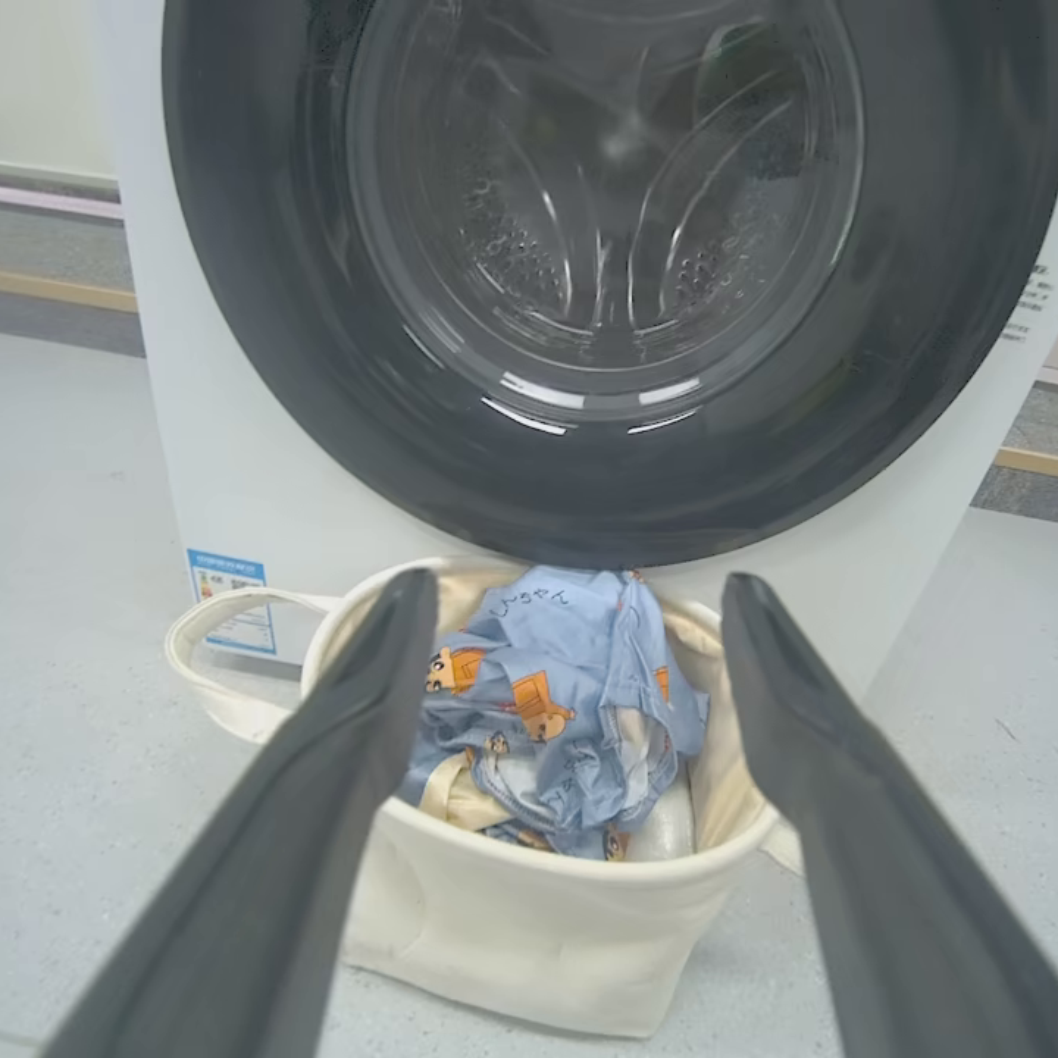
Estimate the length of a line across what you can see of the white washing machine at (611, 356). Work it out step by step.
Actual size ≈ 61.5 cm
Edge pixels: (147, 356), (1045, 356)
Apparent size = 1045 − 147 = 898 px
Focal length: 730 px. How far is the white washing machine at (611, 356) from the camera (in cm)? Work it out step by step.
Distance from the camera = focal length × actual size / apparent size = 730 × 61.5 / 898 = 50.0 cm
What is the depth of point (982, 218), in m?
0.388
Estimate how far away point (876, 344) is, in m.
0.435
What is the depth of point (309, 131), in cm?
43.2
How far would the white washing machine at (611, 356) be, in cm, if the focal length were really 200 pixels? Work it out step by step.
Distance from the camera = focal length × actual size / apparent size = 200 × 61.5 / 898 = 13.7 cm
